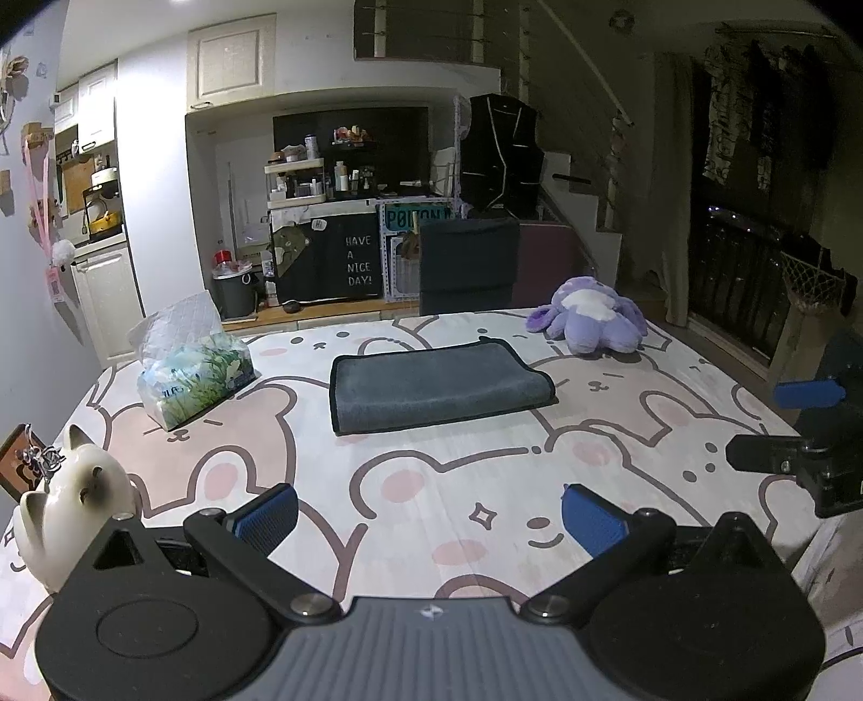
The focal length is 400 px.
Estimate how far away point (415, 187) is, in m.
2.246
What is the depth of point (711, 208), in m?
2.233
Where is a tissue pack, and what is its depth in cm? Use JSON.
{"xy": [189, 372], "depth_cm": 49.0}
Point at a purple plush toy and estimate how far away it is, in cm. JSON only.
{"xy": [588, 318], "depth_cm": 65.4}
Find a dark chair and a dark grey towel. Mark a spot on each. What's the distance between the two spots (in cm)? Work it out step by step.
Dark chair: at (467, 265), depth: about 137.6 cm
Dark grey towel: at (437, 386), depth: about 55.9 cm
Gap across the image: about 46.4 cm
Depth gap = 137.6 - 55.9 = 81.7 cm
Straight-line distance = sqrt(gap across the image^2 + depth gap^2) = sqrt(46.4^2 + 81.7^2) = 94.0 cm
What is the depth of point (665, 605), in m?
0.052
